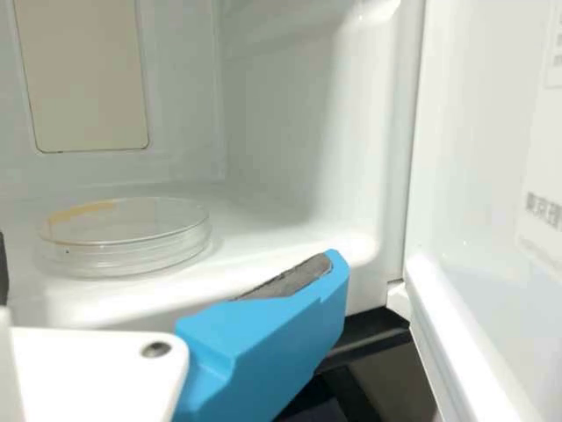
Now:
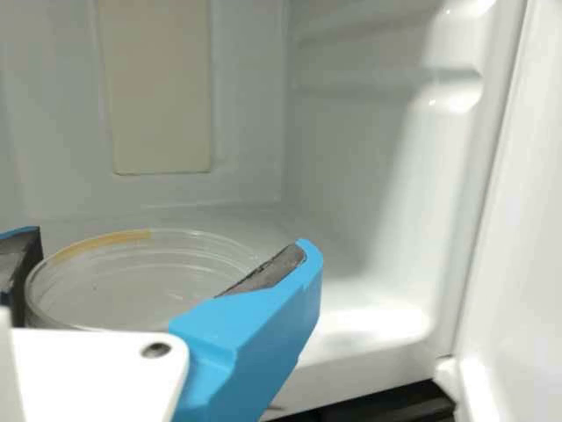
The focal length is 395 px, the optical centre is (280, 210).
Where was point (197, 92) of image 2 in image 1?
[128, 62]
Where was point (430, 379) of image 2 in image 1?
[384, 306]
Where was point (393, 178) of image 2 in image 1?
[330, 110]
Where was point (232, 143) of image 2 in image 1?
[170, 117]
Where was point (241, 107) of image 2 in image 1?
[177, 78]
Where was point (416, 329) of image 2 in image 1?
[364, 253]
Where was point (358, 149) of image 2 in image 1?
[295, 94]
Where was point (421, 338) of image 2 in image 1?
[371, 260]
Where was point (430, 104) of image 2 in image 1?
[359, 19]
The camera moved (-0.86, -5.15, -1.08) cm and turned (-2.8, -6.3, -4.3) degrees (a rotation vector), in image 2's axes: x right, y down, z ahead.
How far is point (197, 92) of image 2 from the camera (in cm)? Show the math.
Match in image 1: (128, 62)
Lens distortion: small
Corrected for the turn = (128, 62) rotated by (2.8, 6.3, 4.3) degrees = (185, 36)
Parallax in y = 36 − 92 = -56 px
Pixels from centre = 36 − 210 = -174 px
Depth = (focal length × move down − pixels from centre × move ahead) ÷ parallax = (395 × (-5.15) − (-174) × (-1.08)) ÷ (-56) = (-2034.25 − 187.92) ÷ (-56) = -2222.17 ÷ (-56) = 39.7 cm
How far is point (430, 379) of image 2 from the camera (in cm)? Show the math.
Match in image 1: (384, 306)
Lens distortion: small
Corrected for the turn = (384, 306) rotated by (2.8, 6.3, 4.3) degrees = (423, 298)
Parallax in y = 298 − 379 = -81 px
Pixels from centre = 298 − 210 = 88 px
Depth = (focal length × move down − pixels from centre × move ahead) ÷ parallax = (395 × (-5.15) − 88 × (-1.08)) ÷ (-81) = (-2034.25 − (-95.04)) ÷ (-81) = -1939.21 ÷ (-81) = 23.9 cm
